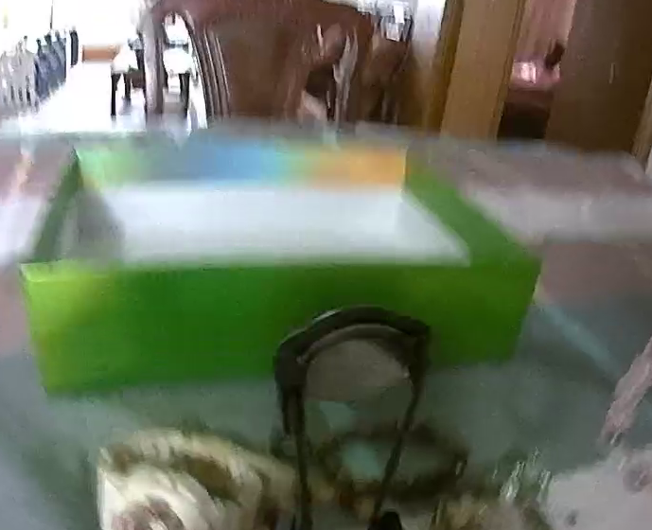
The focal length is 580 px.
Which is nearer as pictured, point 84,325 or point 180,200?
point 84,325

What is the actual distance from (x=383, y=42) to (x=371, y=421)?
8.957 ft

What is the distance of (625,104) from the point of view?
287.4cm

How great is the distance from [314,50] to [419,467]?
989 millimetres

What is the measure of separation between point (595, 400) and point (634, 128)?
3.061 meters

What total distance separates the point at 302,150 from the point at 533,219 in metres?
0.283

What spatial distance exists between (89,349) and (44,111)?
4.601 meters

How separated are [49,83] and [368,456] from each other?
5.202 m

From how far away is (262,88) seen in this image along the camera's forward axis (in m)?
1.099

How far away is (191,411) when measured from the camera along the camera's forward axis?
27.5cm

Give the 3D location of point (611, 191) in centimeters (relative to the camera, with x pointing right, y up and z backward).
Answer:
(41.8, 12.4, -78.8)

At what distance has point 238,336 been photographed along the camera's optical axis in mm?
281

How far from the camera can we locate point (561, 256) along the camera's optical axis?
0.526m

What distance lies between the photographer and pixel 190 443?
231 millimetres

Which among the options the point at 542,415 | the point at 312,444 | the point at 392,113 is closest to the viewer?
the point at 312,444

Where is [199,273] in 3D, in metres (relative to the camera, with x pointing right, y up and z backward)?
(-0.057, -0.003, -0.258)

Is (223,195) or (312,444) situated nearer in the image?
(312,444)

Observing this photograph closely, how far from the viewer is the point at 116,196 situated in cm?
42.6

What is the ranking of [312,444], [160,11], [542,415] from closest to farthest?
1. [312,444]
2. [542,415]
3. [160,11]

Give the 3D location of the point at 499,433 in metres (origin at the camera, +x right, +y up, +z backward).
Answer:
(0.092, -0.087, -0.288)

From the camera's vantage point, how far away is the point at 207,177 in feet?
1.455

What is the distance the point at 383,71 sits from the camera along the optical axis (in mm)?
2717

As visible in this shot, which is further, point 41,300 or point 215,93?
point 215,93
